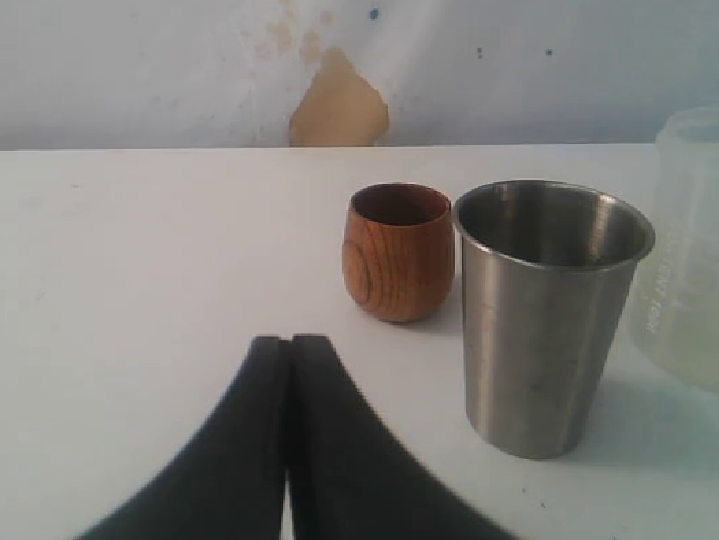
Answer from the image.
forward TCP travel left to the brown cup located at (x=397, y=252):
27 cm
closest to fingertips between the frosted tub located at (x=692, y=252) and the steel tumbler located at (x=549, y=313):
the steel tumbler
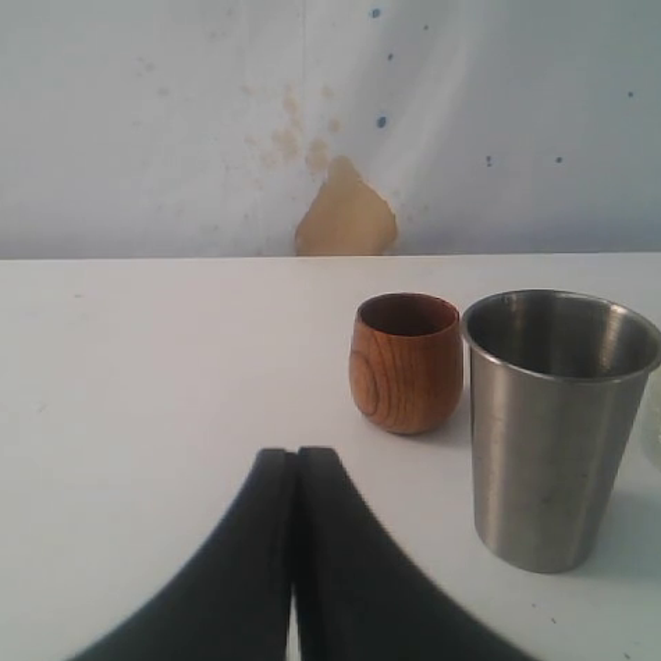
forward TCP travel left to the steel tumbler:
16 cm
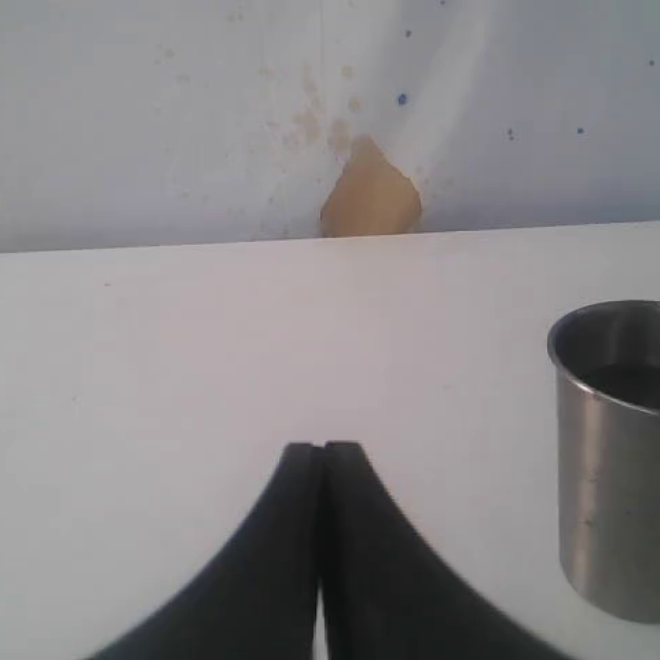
forward TCP travel left to the steel cup:
12 cm
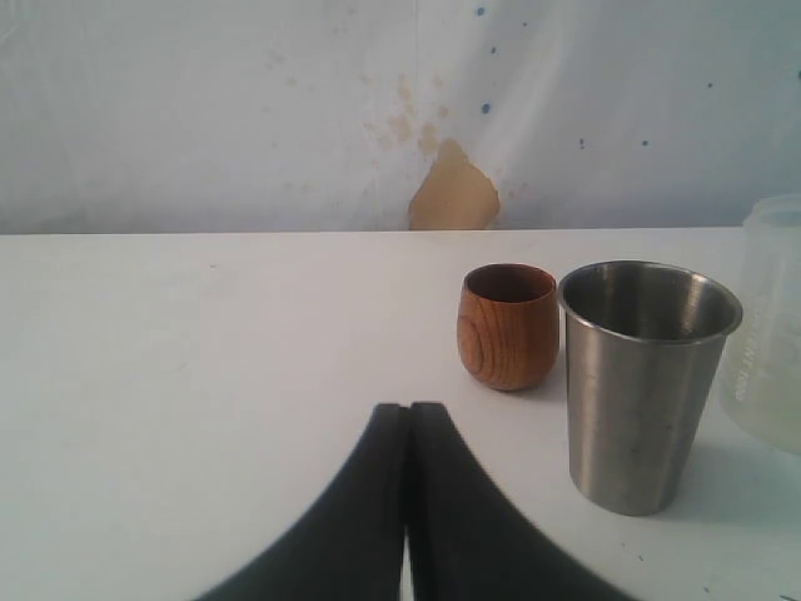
forward TCP travel left to the steel cup located at (x=646, y=376):
16 cm
